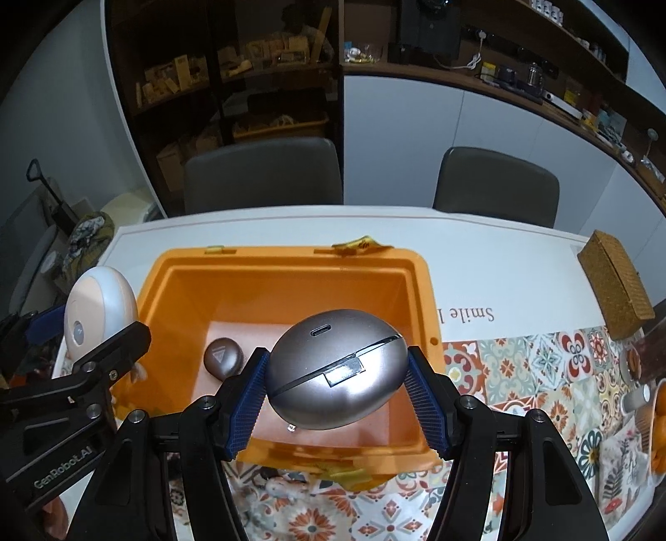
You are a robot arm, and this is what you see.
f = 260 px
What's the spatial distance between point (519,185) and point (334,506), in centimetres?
Roughly 70.5 centimetres in a straight line.
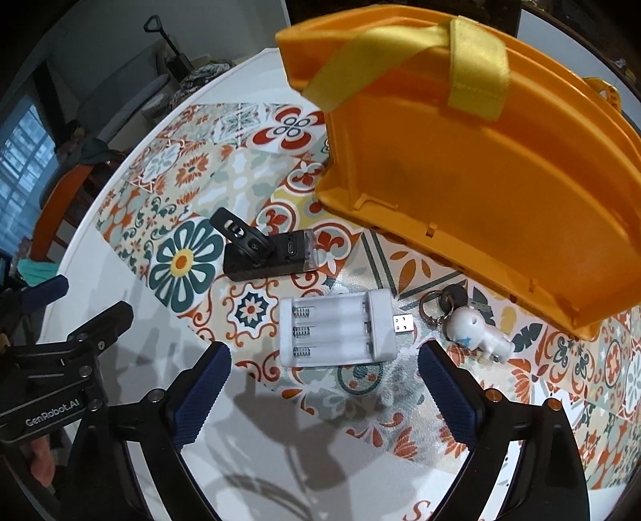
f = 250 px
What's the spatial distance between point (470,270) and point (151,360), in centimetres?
Roughly 27.7 centimetres in a straight line.
